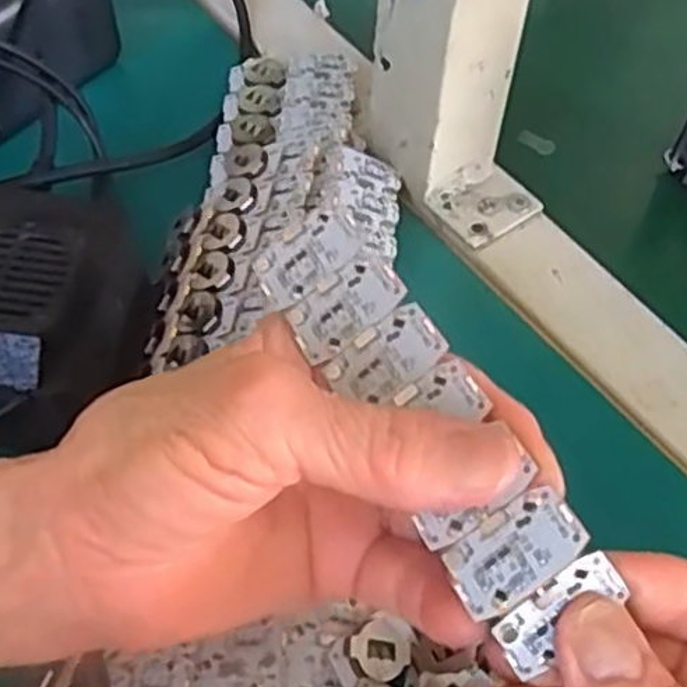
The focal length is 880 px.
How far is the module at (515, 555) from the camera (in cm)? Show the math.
Edges: (457, 595), (572, 511)
True size ≈ 3.0 cm
Size in pixels = √((572 − 457)² + (595 − 511)²) = 142 px
Depth = focal length × true size ÷ size in pixels = 880 × 3.0 ÷ 142 = 18.6 cm
